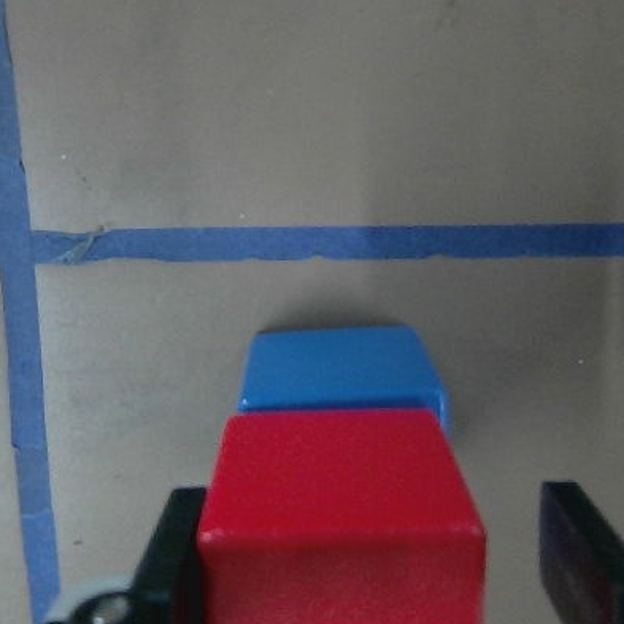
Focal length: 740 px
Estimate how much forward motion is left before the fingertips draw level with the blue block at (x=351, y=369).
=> 3.1 cm.
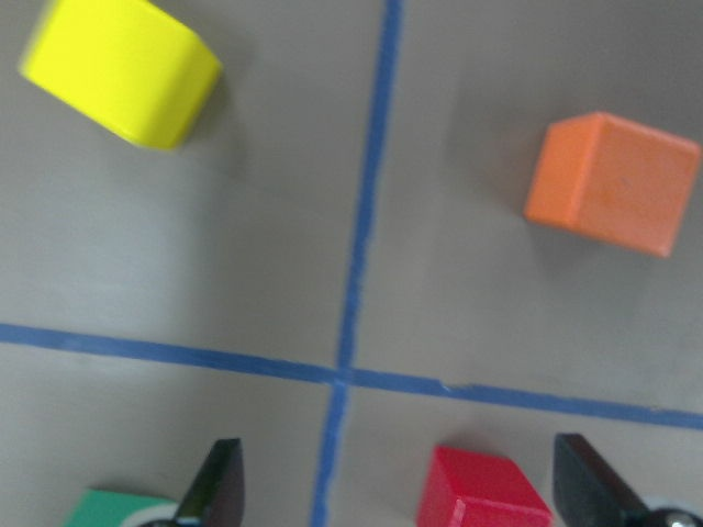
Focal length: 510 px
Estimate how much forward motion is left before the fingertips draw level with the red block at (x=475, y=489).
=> 8.4 cm.
